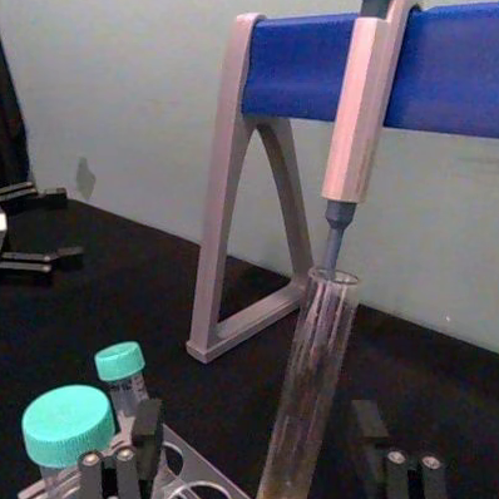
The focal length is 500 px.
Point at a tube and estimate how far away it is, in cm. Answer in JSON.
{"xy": [330, 302], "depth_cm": 16.0}
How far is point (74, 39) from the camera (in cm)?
73.2
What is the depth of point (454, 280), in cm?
43.1
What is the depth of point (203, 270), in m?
0.412
